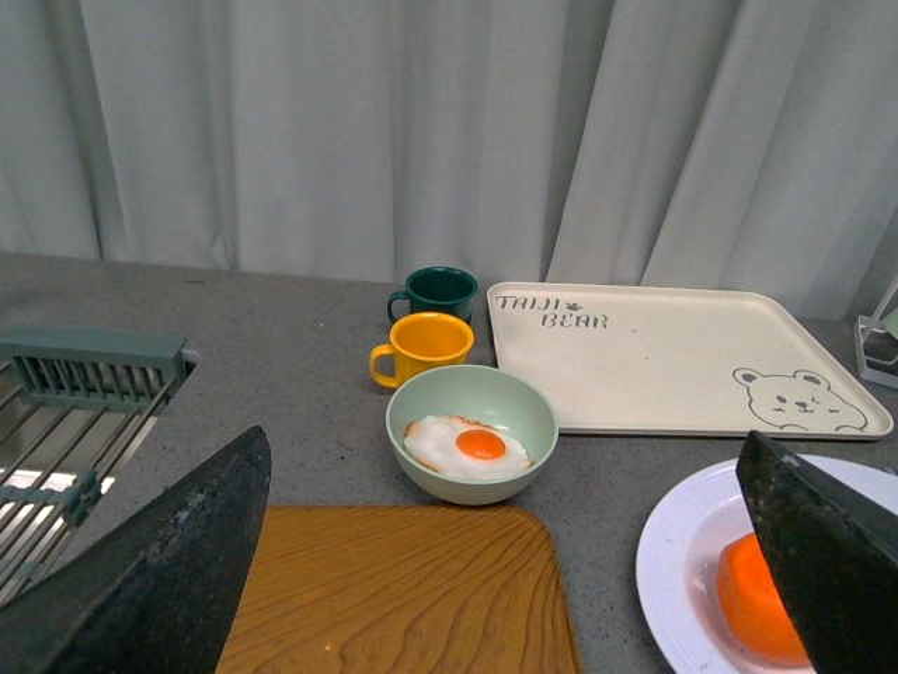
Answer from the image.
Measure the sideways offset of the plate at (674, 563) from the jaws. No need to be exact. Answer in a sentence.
I need to move sideways to line up with the plate at (674, 563), and the move is 148mm to the right.
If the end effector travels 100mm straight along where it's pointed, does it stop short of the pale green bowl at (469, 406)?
Yes.
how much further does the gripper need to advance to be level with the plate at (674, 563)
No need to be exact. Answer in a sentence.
Measured along the approach axis, the fingertips are short of the plate at (674, 563) by 182mm.
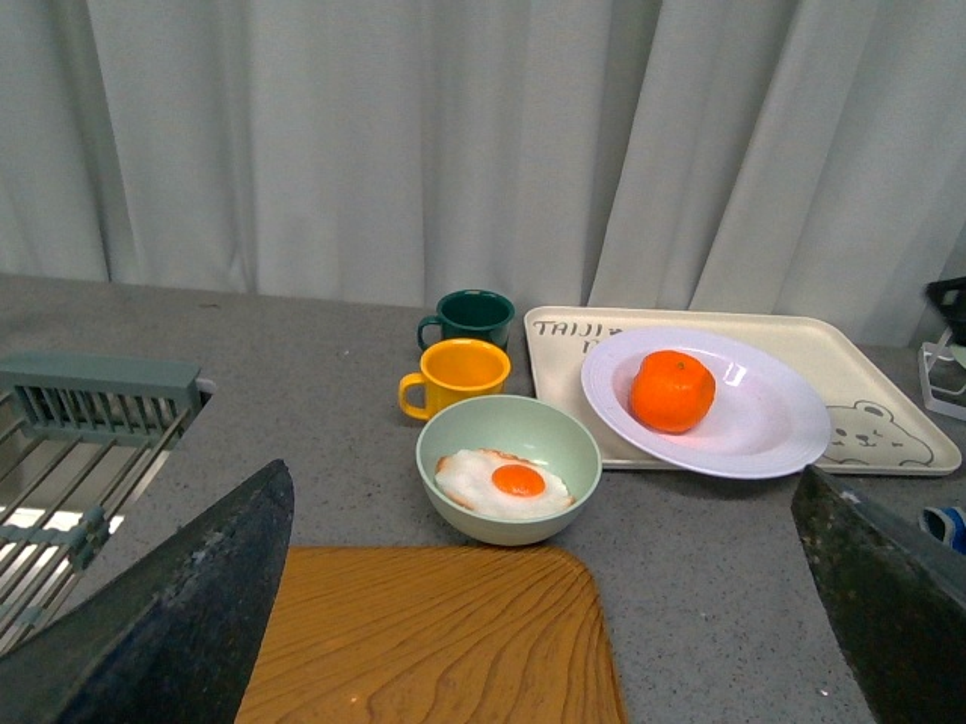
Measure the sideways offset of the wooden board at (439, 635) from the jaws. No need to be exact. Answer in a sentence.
I need to move sideways to line up with the wooden board at (439, 635), and the move is 35mm to the left.
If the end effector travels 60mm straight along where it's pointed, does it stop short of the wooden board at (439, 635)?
Yes.
